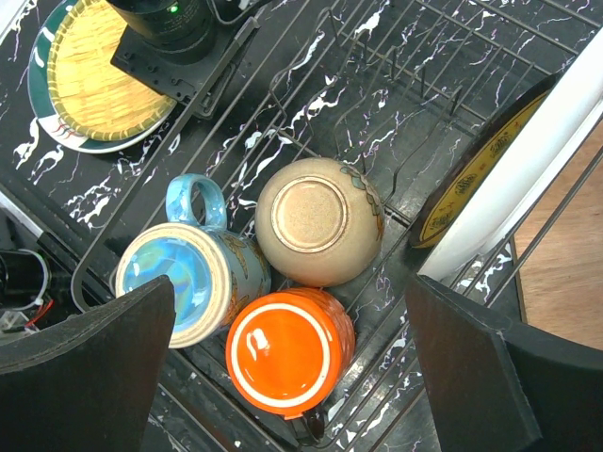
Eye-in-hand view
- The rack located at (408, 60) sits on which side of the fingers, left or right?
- Right.
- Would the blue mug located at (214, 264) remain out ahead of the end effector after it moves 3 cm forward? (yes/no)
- Yes.
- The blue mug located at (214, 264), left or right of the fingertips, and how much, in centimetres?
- Left: 5.1 cm.
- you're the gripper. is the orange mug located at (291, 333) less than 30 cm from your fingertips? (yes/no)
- Yes.
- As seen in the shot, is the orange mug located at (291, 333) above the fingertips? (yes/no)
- No.
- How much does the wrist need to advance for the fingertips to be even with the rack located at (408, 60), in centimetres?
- Around 29.2 cm.
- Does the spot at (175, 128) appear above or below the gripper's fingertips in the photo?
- Above.
